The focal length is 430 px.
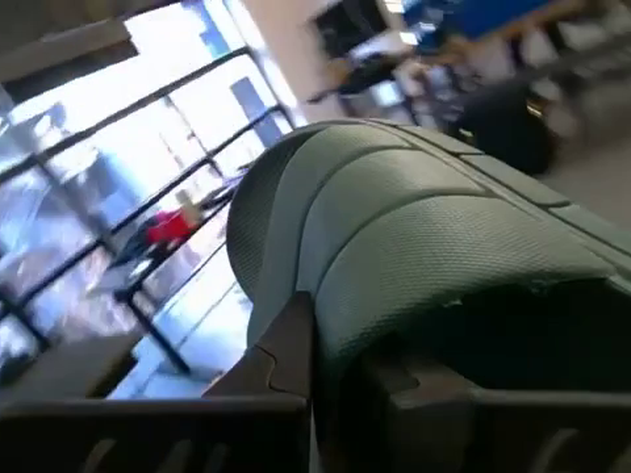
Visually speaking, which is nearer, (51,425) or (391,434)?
(51,425)

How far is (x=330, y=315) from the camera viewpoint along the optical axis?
8.8 centimetres

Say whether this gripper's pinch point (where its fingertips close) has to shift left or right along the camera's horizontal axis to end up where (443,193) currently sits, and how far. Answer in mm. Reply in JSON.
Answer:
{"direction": "right", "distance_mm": 27}

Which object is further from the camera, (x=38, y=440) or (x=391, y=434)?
(x=391, y=434)

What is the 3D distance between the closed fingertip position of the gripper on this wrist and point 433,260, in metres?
0.04

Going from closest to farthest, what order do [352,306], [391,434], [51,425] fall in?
1. [51,425]
2. [391,434]
3. [352,306]

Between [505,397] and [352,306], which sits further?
[352,306]

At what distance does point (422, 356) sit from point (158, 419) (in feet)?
0.16

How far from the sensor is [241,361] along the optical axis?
0.07 m

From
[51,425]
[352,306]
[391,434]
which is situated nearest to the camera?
[51,425]

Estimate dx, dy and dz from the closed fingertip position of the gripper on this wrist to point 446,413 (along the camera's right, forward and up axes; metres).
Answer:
(0.011, -0.065, 0.001)

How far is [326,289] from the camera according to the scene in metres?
0.10

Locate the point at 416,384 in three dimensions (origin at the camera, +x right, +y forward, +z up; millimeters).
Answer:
(14, 64, -22)

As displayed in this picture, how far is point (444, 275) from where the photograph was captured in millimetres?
83

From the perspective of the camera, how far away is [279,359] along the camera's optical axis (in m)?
0.07

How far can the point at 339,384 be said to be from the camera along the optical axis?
3.29 inches

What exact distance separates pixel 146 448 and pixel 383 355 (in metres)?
0.04

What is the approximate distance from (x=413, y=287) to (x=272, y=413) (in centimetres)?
5.1

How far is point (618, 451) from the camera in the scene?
4.0 cm

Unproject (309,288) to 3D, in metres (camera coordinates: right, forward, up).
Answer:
(-0.002, 0.108, -0.013)

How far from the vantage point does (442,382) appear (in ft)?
0.21

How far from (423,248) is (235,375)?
4.5cm

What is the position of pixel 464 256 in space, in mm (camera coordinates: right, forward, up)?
(28, 85, -4)

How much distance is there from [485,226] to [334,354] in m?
0.04

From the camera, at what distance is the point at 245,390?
0.199 feet
